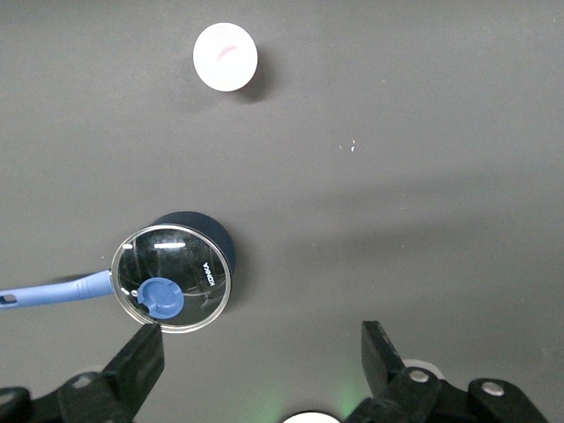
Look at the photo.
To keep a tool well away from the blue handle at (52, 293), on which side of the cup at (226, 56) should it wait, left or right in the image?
right
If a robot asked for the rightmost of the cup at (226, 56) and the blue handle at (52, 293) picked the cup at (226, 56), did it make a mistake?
no
